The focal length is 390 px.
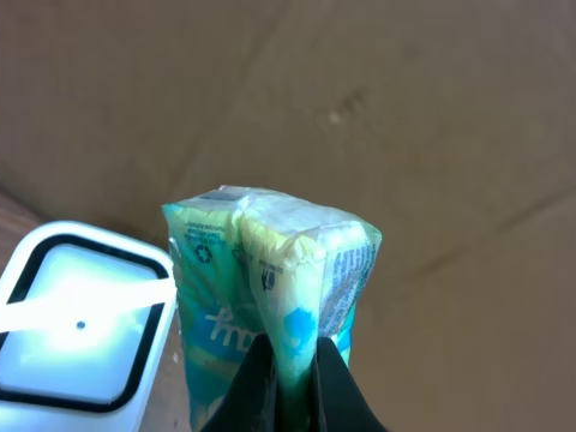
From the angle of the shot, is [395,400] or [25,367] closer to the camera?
[25,367]

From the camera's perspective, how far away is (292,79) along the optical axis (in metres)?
0.175

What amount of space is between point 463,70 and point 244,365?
0.135 meters

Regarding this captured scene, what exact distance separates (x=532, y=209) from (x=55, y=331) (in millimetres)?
244

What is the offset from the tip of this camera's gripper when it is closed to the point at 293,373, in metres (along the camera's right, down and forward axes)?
(-0.003, -0.003, -0.018)

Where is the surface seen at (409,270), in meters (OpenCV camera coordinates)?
(0.072, 0.032, 0.227)

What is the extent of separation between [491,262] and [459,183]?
5.4cm

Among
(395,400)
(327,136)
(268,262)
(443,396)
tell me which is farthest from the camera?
(395,400)

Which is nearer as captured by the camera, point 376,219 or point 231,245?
point 231,245

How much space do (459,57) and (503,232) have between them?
9.1cm

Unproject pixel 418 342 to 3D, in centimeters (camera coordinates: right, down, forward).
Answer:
(9.2, 8.9, 26.9)

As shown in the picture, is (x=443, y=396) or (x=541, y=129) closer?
(x=541, y=129)

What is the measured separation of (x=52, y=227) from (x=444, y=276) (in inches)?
8.75

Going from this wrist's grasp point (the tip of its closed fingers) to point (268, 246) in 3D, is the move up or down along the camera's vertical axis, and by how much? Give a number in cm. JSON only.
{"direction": "up", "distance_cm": 2.8}

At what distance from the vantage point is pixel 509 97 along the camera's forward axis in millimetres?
148

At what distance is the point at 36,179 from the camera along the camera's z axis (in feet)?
0.967

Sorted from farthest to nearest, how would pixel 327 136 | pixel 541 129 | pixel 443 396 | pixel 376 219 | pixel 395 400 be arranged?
1. pixel 395 400
2. pixel 443 396
3. pixel 376 219
4. pixel 327 136
5. pixel 541 129

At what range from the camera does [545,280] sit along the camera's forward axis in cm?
19.8

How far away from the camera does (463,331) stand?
24.5 centimetres

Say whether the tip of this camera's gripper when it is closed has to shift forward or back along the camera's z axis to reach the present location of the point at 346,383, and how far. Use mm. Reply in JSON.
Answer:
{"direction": "back", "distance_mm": 27}

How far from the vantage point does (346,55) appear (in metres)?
0.160

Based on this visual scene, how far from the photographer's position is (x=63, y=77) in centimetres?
22.5

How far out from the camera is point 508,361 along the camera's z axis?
0.822 feet

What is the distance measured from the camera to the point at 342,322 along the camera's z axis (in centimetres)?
9.7

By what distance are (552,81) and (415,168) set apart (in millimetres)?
64

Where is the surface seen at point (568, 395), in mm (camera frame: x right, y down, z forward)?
(188, 120, 250)

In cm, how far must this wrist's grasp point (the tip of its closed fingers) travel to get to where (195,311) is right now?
3.1
